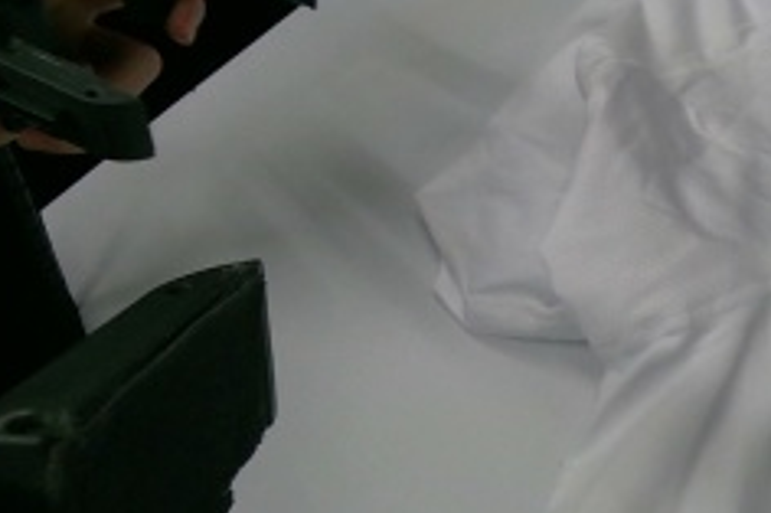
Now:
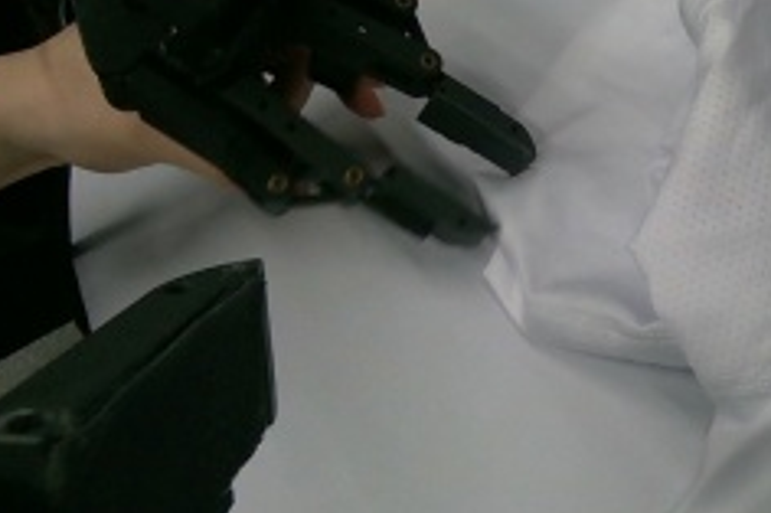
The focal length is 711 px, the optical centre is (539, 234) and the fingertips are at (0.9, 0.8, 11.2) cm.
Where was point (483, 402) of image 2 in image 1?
[434, 379]
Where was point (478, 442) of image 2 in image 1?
[430, 409]
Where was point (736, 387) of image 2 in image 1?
[616, 345]
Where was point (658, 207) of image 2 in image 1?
[557, 220]
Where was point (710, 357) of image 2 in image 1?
[596, 325]
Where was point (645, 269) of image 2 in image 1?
[549, 264]
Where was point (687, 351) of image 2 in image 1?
[581, 323]
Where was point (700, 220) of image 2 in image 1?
[587, 228]
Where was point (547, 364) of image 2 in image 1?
[483, 349]
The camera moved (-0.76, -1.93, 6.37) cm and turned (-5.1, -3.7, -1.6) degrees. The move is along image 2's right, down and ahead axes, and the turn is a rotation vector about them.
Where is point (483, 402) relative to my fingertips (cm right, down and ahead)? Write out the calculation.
Same point in image 1: (434, 379)
Lens distortion: small
Corrected for the turn = (434, 379) rotated by (5.1, 3.7, 1.6) degrees = (479, 311)
Parallax in y = 311 - 402 = -91 px
Pixels from centre = 311 - 234 = 77 px
Depth = (focal length * move down - pixels from centre * move ahead) / parallax = (711 * (-1.93) - 77 * 6.37) / (-91) = (-1372.23 - 490.49) / (-91) = -1862.72 / (-91) = 20.5 cm
Right of the camera = (x - centre x) * depth / focal length = (483 - 539) * 20.5 / 711 = -1.6 cm
Down from the camera = (y - centre y) * depth / focal length = (402 - 234) * 20.5 / 711 = 4.8 cm
Offset = (right, down, depth) - fingertips = (-1.6, 4.8, 20.5) - (0.9, 0.8, 11.2) = (-2.5, 4.0, 9.3) cm
Between the fingers? no
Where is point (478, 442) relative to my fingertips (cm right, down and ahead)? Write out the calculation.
Same point in image 1: (430, 409)
Lens distortion: small
Corrected for the turn = (430, 409) rotated by (5.1, 3.7, 1.6) degrees = (474, 340)
Parallax in y = 340 - 442 = -102 px
Pixels from centre = 340 - 234 = 106 px
Depth = (focal length * move down - pixels from centre * move ahead) / parallax = (711 * (-1.93) - 106 * 6.37) / (-102) = (-1372.23 - 675.22) / (-102) = -2047.45 / (-102) = 20.1 cm
Right of the camera = (x - centre x) * depth / focal length = (478 - 539) * 20.1 / 711 = -1.7 cm
Down from the camera = (y - centre y) * depth / focal length = (442 - 234) * 20.1 / 711 = 5.9 cm
Offset = (right, down, depth) - fingertips = (-1.7, 5.9, 20.1) - (0.9, 0.8, 11.2) = (-2.6, 5.1, 8.9) cm
Between the fingers? no
